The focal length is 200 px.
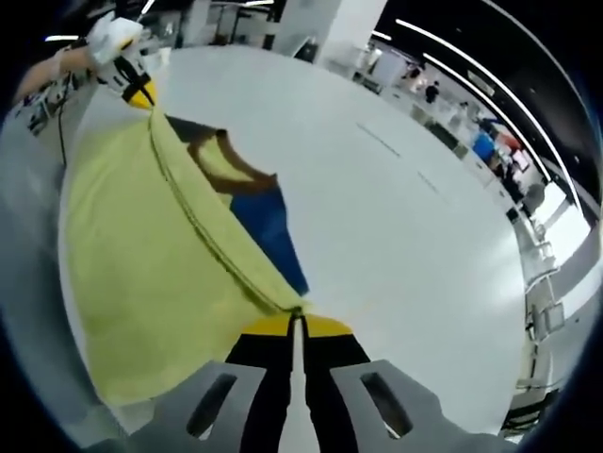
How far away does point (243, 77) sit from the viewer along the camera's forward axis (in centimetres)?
45.4

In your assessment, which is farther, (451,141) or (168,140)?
(451,141)

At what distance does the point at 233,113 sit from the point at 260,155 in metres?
0.134

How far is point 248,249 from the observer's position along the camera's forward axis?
6.15 inches

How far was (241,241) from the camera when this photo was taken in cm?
15.9

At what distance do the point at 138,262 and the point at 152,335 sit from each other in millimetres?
59

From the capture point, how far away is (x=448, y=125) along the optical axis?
1.506 metres

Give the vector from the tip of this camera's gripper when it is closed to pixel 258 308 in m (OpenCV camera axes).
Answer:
(-0.040, 0.004, 0.008)

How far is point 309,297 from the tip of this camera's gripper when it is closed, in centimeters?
2.4

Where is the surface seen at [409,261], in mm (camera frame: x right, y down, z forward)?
(129, 40, 204)

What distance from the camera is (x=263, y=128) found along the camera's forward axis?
0.928ft

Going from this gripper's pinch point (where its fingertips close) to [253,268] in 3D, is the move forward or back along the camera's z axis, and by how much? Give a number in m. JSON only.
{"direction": "forward", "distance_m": 0.021}

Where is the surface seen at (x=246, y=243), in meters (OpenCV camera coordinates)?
(-0.042, 0.013, 0.159)

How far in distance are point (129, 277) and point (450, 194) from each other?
566 mm

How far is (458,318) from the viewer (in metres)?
0.173

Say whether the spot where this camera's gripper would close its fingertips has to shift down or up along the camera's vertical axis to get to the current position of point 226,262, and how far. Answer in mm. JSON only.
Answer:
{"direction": "up", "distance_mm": 28}

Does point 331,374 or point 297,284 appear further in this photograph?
point 297,284

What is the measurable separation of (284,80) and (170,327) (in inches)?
26.54

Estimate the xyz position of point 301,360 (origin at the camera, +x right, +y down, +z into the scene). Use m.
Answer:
(0.003, 0.096, 0.121)

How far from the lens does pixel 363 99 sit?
63.1cm

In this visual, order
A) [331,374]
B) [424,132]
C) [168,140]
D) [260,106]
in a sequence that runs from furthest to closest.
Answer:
[424,132]
[260,106]
[168,140]
[331,374]

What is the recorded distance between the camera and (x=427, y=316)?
0.166 metres

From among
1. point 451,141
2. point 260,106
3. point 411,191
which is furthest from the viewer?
point 451,141

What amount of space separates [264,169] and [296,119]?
175mm

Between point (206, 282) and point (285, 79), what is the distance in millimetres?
651

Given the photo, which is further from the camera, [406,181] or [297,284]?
[406,181]

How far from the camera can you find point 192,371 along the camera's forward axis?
0.093 metres
